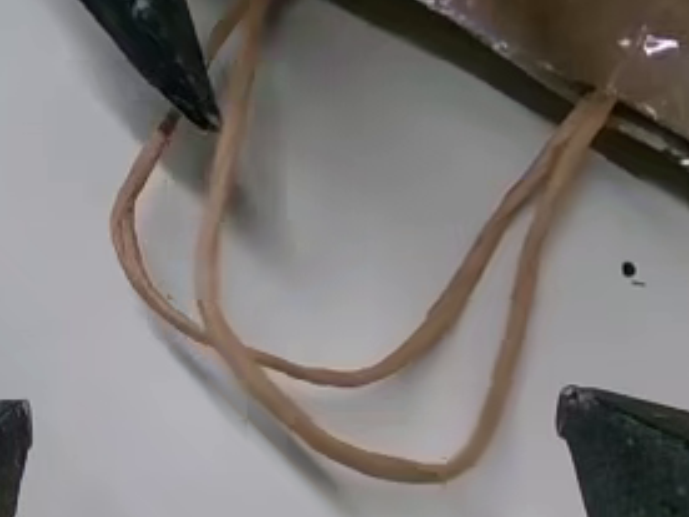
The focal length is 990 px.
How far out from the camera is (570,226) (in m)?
0.19

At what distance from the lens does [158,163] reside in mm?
189

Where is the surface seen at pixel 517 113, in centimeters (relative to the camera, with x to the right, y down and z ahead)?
(3.3, -2.8, 20.1)

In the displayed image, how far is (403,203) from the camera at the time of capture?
18.9 centimetres

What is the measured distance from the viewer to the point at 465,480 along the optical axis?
16.4cm

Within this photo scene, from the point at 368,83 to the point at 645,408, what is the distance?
11.7 centimetres

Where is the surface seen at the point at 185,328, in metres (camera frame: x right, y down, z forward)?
(-0.027, 0.012, 0.167)

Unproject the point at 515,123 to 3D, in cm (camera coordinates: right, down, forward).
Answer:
(3.2, -2.6, 20.0)

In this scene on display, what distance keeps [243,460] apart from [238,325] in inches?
1.00

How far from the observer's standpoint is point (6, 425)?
9.2 centimetres

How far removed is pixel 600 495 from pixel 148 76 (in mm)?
102

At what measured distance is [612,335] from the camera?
0.18 m

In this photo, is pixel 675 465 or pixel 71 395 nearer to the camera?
pixel 675 465

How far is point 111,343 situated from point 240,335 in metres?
0.02

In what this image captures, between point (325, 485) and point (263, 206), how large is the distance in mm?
55

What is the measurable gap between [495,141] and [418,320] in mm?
42

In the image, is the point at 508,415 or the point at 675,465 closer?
the point at 675,465

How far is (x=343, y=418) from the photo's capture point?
0.17 metres

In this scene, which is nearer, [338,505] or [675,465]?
[675,465]

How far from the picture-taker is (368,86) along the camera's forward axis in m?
0.20

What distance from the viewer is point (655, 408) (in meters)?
0.10
